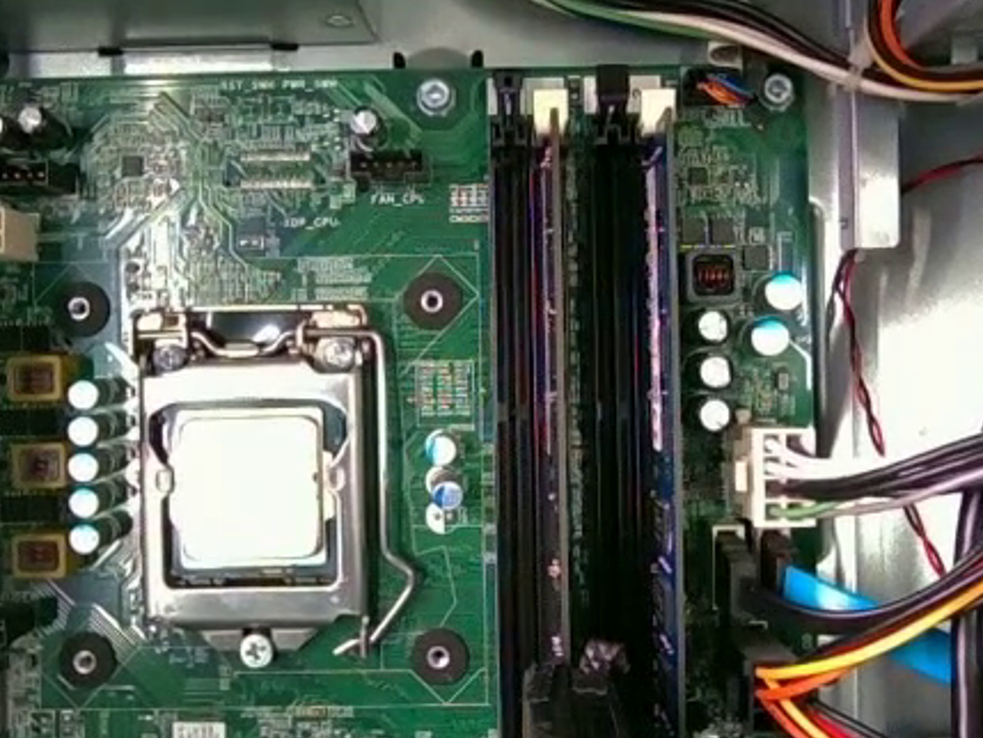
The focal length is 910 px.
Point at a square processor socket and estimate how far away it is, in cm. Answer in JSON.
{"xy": [248, 507], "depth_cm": 18.7}
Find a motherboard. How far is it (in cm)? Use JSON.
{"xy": [232, 415], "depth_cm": 18.8}
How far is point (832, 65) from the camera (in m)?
0.183
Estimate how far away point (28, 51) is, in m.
0.201
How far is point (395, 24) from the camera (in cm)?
20.4
